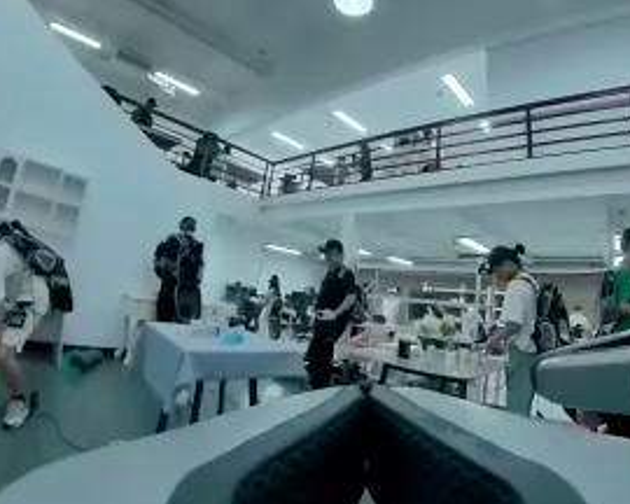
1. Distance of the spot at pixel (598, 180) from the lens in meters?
3.21 meters
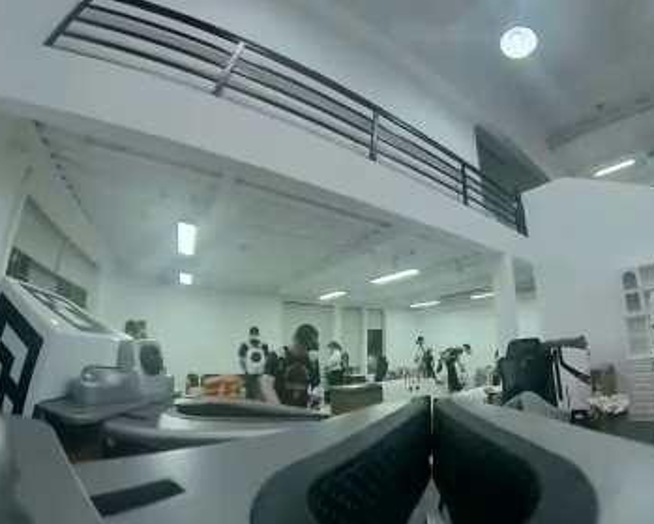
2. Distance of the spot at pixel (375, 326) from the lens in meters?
6.26 meters
